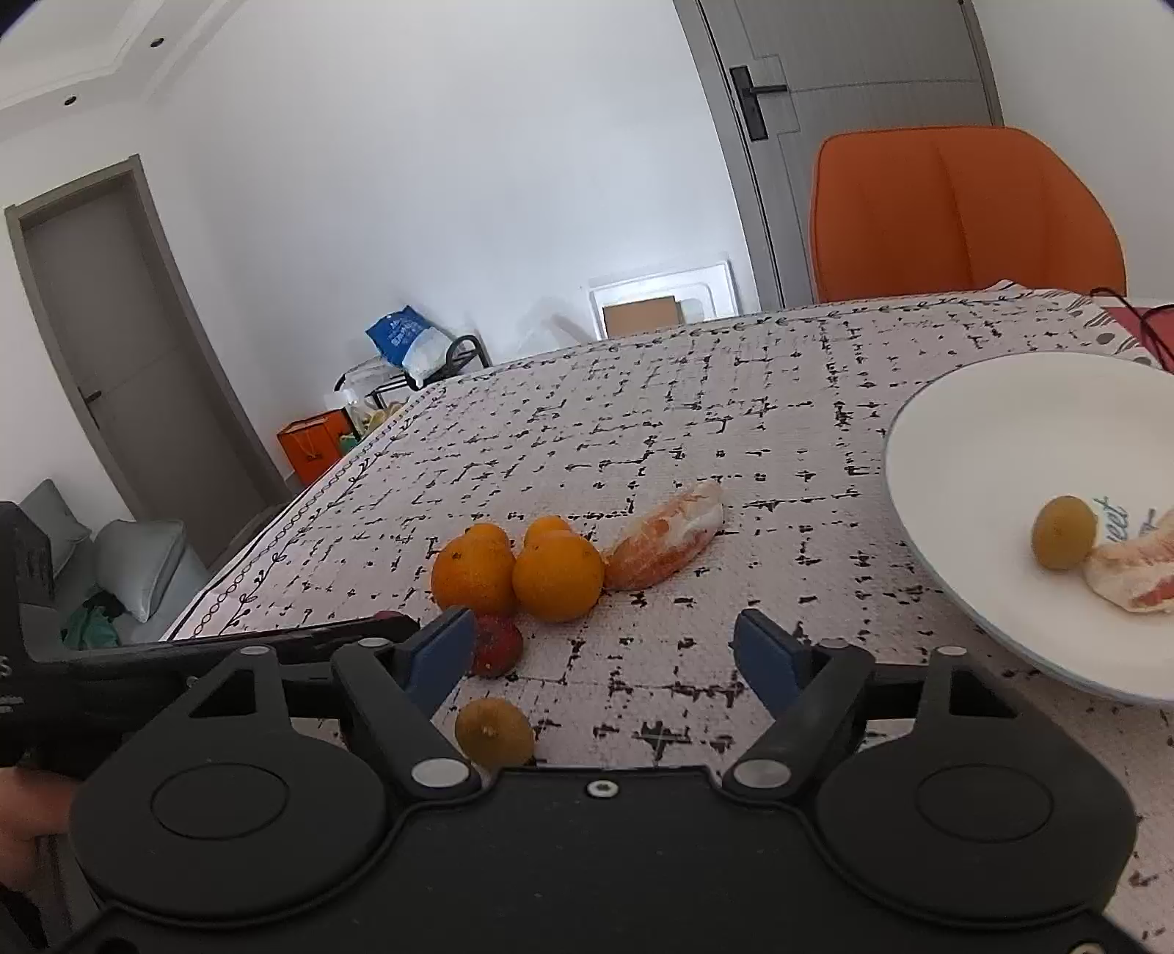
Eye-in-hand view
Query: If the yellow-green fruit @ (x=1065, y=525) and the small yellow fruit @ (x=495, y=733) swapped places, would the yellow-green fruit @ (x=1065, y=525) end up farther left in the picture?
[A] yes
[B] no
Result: A
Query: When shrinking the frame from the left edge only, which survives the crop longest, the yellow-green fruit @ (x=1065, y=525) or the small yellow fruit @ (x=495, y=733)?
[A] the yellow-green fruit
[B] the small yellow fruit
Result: A
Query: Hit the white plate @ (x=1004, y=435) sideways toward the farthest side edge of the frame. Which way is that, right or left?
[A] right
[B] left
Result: B
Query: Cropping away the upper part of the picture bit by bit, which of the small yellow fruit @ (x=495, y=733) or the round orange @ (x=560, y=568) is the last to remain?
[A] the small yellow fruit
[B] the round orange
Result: A
